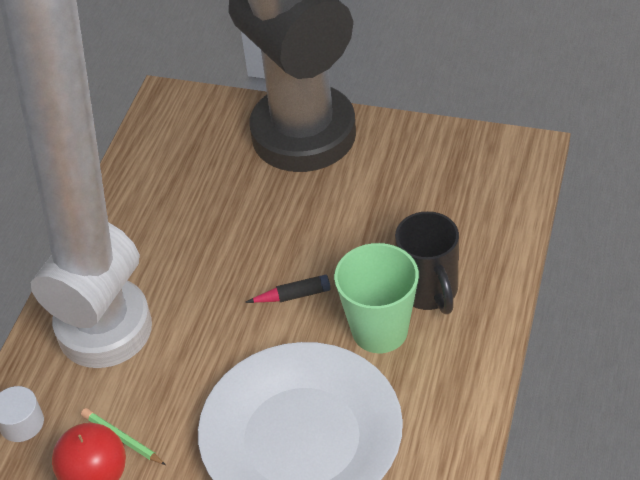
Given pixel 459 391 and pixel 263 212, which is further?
pixel 263 212

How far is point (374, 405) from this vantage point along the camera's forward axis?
4.182 feet

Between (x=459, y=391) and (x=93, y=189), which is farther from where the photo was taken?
(x=459, y=391)

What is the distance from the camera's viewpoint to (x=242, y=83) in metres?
2.833

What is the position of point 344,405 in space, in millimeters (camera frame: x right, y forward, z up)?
(25, 1288, -169)

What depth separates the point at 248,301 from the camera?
1377mm

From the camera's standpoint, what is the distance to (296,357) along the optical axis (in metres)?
1.315

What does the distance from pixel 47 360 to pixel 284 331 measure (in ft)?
0.846

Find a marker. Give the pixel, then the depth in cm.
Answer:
(294, 290), 137.5 cm

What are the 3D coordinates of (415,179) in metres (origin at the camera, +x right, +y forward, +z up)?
(0.113, 1.493, 0.072)

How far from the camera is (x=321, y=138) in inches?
59.05

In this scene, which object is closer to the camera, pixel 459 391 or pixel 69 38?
pixel 69 38

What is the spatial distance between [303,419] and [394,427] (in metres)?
0.097

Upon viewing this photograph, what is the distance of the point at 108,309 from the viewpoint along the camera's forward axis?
1.311 meters

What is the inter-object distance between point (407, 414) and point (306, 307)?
177 millimetres

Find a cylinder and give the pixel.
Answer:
[19, 414]

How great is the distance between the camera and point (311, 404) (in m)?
1.292

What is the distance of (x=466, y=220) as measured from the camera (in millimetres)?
1445

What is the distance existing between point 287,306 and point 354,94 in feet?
4.786
